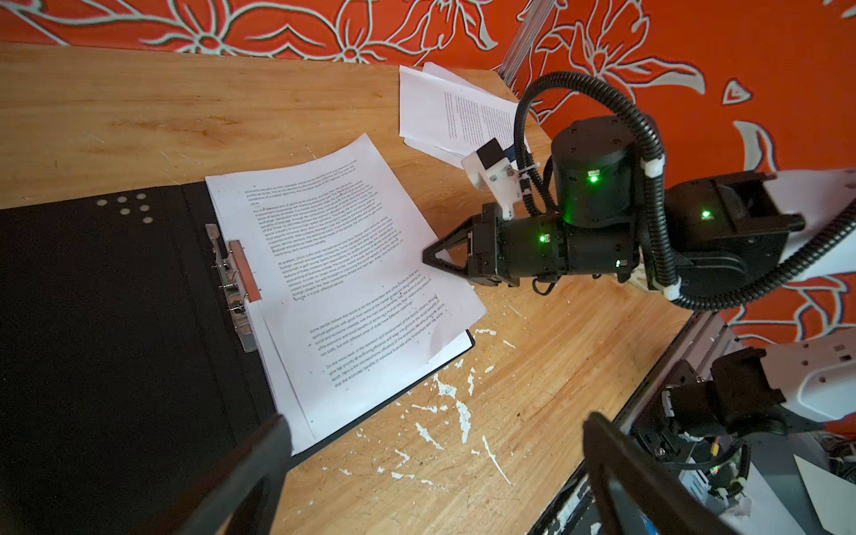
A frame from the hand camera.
### Quick one: is the metal spring clip at x=236, y=282 leftward of the tool tip?
yep

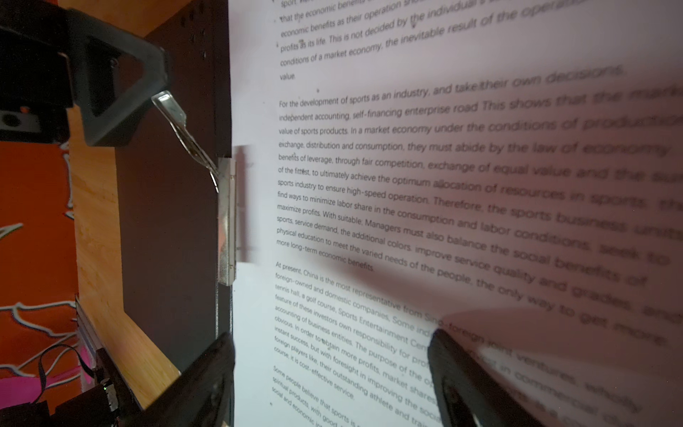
### Quick one: is the top sheet at x=406, y=185 leftward of the tool tip?
nope

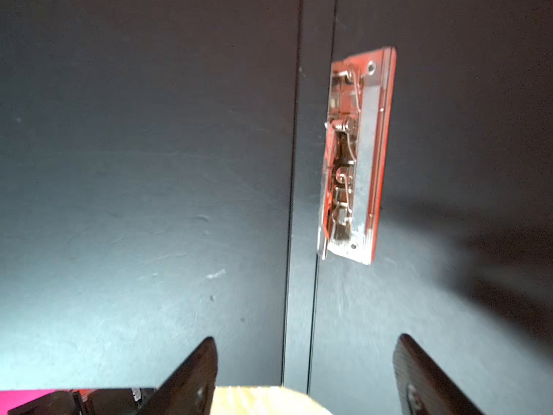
### Quick one: is the metal clip at x=356, y=158 leftward of the tool tip?
nope

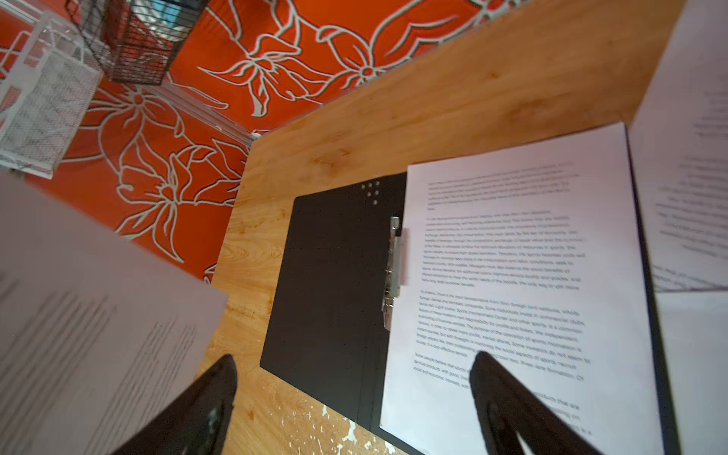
### Quick one: is the metal clip at x=393, y=267 leftward of the tool tip?
nope

